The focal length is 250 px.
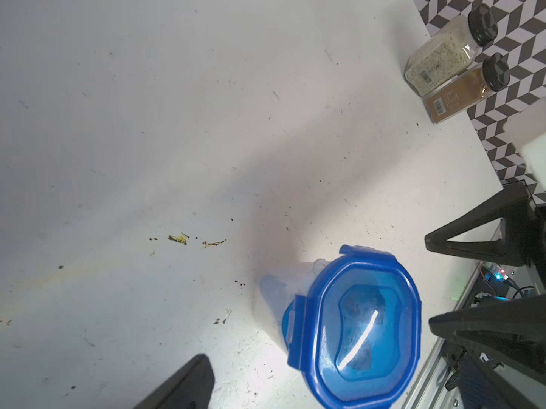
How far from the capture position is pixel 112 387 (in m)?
0.217

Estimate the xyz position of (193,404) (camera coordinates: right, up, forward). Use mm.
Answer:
(-24, -58, 82)

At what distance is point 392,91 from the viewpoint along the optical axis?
1.187ft

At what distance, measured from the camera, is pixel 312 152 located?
302 millimetres

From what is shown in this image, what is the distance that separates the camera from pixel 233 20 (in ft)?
0.959

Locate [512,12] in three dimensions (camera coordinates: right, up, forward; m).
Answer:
(0.367, 0.282, 0.340)

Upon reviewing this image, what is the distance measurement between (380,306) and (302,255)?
14.2cm

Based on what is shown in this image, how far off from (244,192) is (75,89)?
147 mm

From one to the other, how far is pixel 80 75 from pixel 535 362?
371mm

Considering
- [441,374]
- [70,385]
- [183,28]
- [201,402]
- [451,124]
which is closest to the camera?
[201,402]

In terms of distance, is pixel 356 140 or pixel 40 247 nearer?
pixel 40 247

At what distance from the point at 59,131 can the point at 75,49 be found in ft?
0.214

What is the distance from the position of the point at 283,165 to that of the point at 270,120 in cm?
4.8

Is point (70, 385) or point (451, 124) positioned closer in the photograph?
point (70, 385)

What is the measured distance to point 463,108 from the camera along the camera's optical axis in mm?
330

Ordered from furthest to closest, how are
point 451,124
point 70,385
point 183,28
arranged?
point 451,124
point 183,28
point 70,385

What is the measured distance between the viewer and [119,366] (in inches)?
8.67

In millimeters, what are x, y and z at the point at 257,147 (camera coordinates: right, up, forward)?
(-12, 56, 281)

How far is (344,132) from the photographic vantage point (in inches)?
12.64

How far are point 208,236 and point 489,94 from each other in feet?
1.284

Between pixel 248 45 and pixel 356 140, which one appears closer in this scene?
pixel 248 45

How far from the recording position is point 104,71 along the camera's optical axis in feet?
0.818

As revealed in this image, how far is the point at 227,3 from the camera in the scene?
29.3 cm
